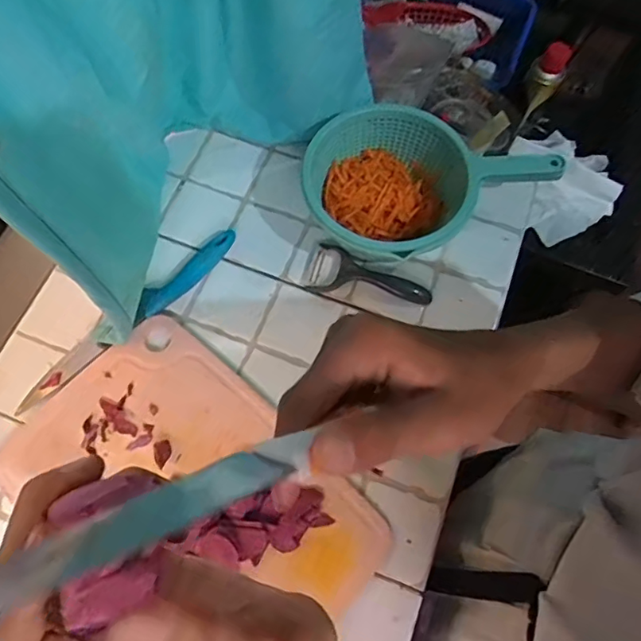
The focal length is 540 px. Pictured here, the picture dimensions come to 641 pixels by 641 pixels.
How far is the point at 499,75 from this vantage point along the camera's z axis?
3.113 ft

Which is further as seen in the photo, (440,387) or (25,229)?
(25,229)

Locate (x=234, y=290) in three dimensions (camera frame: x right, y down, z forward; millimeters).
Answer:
(-99, -35, 626)

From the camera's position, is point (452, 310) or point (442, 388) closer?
point (442, 388)

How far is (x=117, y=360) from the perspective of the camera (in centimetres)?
58.6

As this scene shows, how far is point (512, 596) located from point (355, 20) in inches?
21.87

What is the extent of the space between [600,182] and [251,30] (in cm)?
63.6

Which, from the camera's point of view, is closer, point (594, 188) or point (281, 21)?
point (281, 21)

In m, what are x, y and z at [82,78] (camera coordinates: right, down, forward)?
(-0.156, -0.159, 0.354)

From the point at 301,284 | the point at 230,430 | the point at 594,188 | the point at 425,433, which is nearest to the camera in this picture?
the point at 425,433

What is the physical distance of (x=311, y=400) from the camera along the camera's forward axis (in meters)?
0.217

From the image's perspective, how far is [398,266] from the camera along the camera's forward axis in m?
0.628

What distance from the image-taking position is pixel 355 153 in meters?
0.653

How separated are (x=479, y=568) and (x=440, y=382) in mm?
378

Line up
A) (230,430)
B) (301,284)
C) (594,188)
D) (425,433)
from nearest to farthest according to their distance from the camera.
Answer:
1. (425,433)
2. (230,430)
3. (301,284)
4. (594,188)

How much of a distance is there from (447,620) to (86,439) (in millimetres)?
399

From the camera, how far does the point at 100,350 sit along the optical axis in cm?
59.2

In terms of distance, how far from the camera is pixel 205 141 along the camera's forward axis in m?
0.706

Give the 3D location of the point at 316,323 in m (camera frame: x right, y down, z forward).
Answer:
(-0.004, 0.003, 0.615)

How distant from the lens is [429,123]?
0.611 metres

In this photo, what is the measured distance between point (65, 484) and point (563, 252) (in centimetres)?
85.9

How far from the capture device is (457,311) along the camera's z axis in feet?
2.100

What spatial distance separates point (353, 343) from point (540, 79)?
79.3cm
